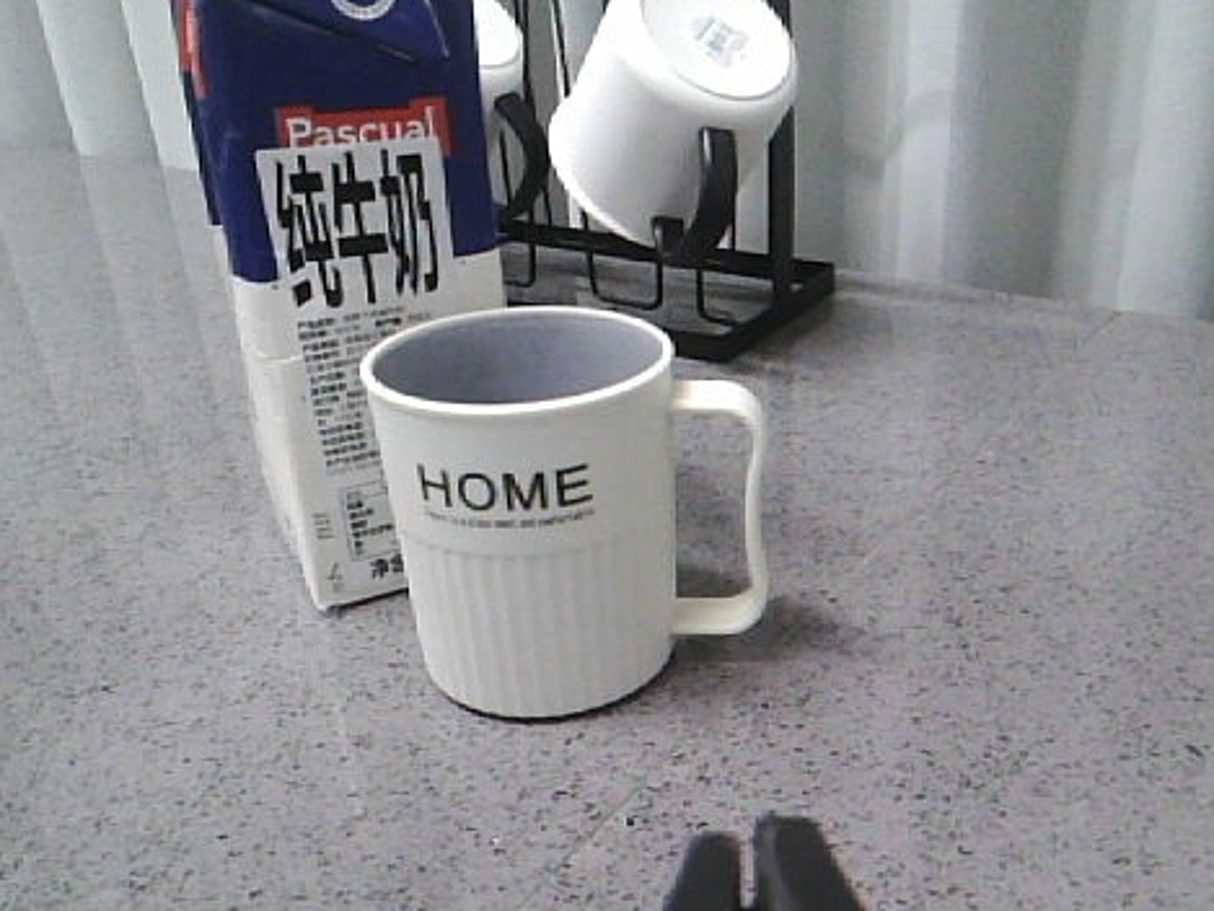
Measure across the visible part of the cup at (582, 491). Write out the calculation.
Actual size ≈ 11.2 cm
Edge pixels: (543, 307), (627, 694)
Size in pixels = √((627 − 543)² + (694 − 307)²) = 396 px
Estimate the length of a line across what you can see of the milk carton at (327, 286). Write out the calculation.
Actual size ≈ 7.4 cm
Edge pixels: (235, 297), (497, 268)
Size in pixels = √((497 − 235)² + (297 − 268)²) = 264 px
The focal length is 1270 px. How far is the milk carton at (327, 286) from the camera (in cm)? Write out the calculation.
Depth = focal length × actual size / size in pixels = 1270 × 7.4 / 264 = 35.6 cm
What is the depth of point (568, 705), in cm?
35.8
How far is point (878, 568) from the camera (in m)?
0.434
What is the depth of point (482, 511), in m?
0.322
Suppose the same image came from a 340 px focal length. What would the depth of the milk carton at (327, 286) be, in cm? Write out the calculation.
Depth = focal length × actual size / size in pixels = 340 × 7.4 / 264 = 9.5 cm
